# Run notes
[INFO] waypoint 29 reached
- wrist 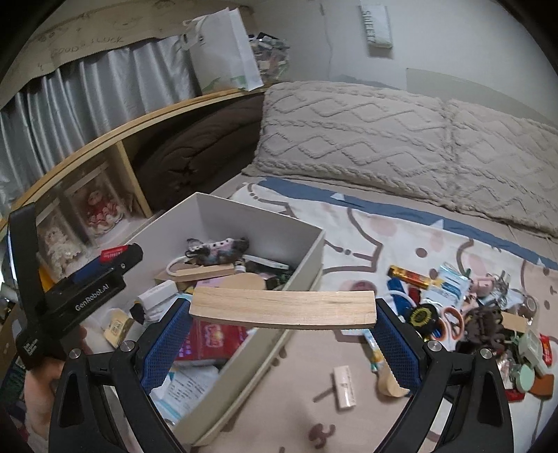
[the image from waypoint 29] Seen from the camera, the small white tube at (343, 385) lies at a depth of 198 mm.
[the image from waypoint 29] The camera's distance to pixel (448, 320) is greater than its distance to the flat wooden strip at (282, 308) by 116 mm.
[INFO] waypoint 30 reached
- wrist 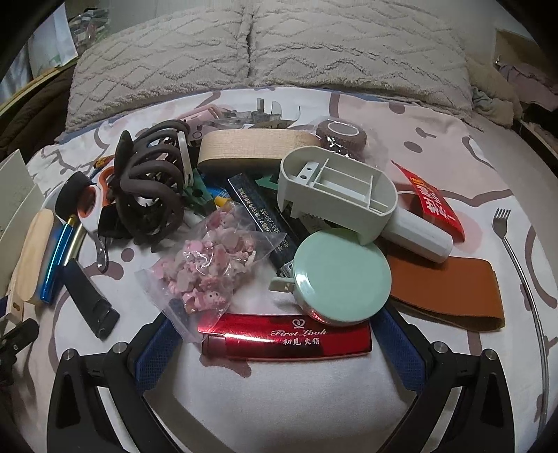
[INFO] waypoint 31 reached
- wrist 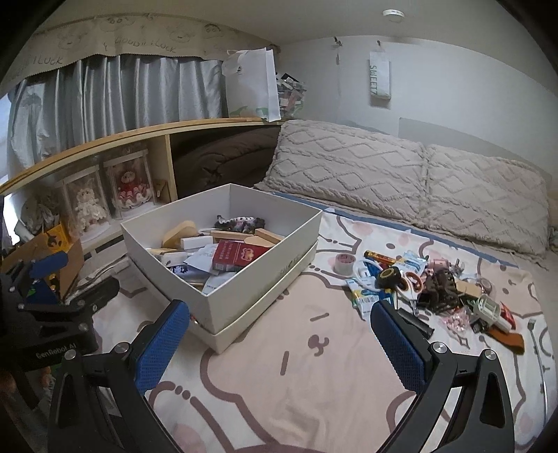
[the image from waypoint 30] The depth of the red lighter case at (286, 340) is 84 mm.
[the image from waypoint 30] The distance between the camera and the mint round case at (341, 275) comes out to 89 mm.
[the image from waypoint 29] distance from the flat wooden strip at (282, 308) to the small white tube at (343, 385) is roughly 180 mm
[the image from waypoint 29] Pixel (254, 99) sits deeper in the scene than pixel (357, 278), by 335 mm.
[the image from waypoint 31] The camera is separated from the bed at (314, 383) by 217 mm.
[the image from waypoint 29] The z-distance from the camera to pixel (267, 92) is 682 mm.
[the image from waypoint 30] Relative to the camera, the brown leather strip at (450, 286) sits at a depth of 93 mm.
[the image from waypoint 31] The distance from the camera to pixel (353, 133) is 780 mm.
